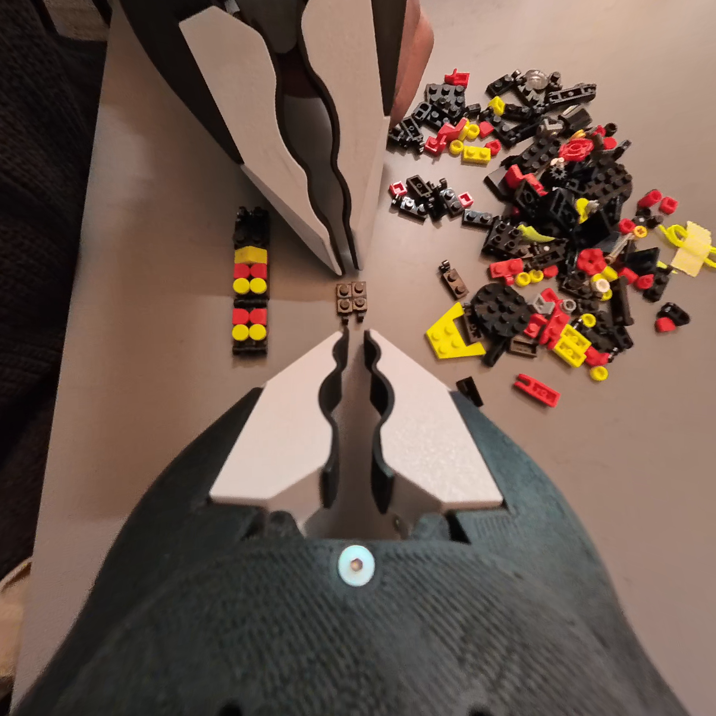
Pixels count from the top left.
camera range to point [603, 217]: 16.3 cm
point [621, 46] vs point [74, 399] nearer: Point [74, 399]
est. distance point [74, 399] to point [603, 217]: 28.7 cm
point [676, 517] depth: 15.4 cm
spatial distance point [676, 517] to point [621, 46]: 30.2 cm
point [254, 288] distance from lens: 15.0 cm
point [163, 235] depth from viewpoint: 16.2 cm
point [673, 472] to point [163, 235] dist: 29.9 cm
